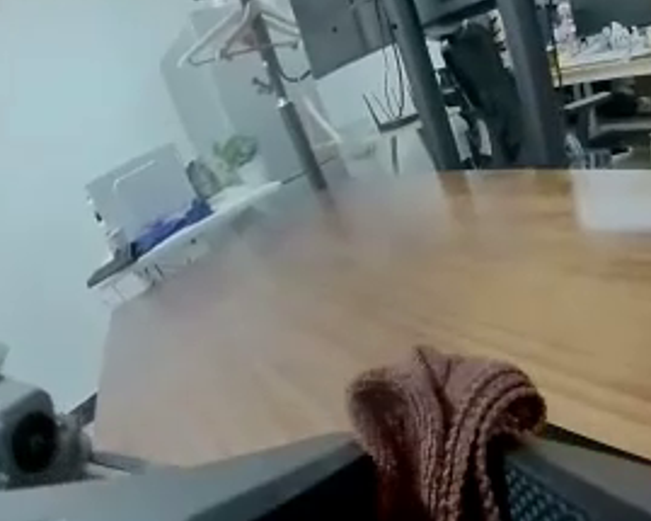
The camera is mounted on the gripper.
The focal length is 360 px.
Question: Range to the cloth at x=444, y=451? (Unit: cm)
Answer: ~8.3 centimeters

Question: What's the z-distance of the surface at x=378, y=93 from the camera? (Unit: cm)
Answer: ~229.0 centimeters

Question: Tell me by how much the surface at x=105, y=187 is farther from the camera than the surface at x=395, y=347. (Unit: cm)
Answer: ~85.8 centimeters

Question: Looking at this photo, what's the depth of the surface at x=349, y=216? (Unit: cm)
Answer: ~58.8 centimeters

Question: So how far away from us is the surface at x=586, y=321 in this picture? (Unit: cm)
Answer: ~18.3 centimeters

